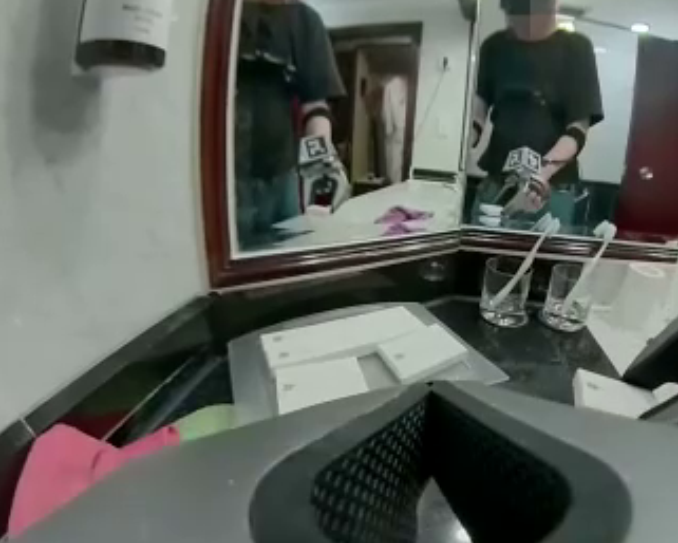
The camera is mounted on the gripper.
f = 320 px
Prompt: Please tell me the depth of pixel x=300, y=34 as seen from the camera.
Response: ~0.316m

Prompt: I need to know: is pixel x=159, y=366 nearer the camera than pixel x=324, y=212 is? Write 1 for yes and 0 for no.
Response: 1

Prompt: Say whether pixel x=417, y=336 sits closer to the lens than pixel x=195, y=470 does. Write 1 for yes and 0 for no.
Response: 0

Prompt: How far back from the lens is pixel x=267, y=201?
Response: ~0.381m

